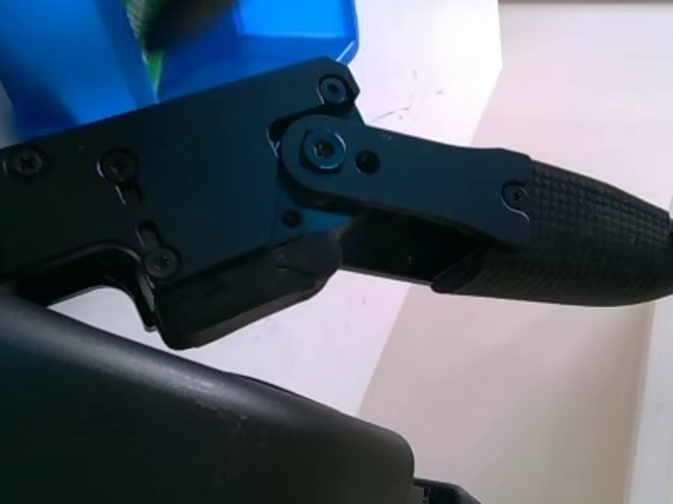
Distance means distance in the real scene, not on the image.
Q1. Judging from the image, how far is point (x=109, y=241) from point (x=602, y=35)? Use a full sentence.
A1. The straight-line distance between point (x=109, y=241) and point (x=602, y=35) is 46.6 inches.

Q2. Which has the larger depth value, point (x=431, y=131) or point (x=647, y=24)? Use a full sentence.
A2. Of point (x=431, y=131) and point (x=647, y=24), the one with the larger depth is point (x=647, y=24).

Q3. What's the distance to point (x=109, y=241) from the camera position? Use a full sentence.
A3. Measured from the camera, point (x=109, y=241) is 3.1 inches away.

Q4. How far is point (x=630, y=479) to point (x=647, y=24)? Use a full sentence.
A4. The vector from point (x=630, y=479) to point (x=647, y=24) has a length of 30.3 inches.

Q5. What is the distance between point (x=431, y=131) and point (x=628, y=64), measured point to point? Use a full sentence.
A5. Point (x=431, y=131) and point (x=628, y=64) are 21.9 inches apart.

Q6. Tell me the distance between the camera and point (x=602, y=35). Use a full sentence.
A6. Relative to the camera, point (x=602, y=35) sits at a depth of 43.2 inches.

Q7. So is point (x=630, y=479) further from the camera than 20 inches, would you say?
A7. yes

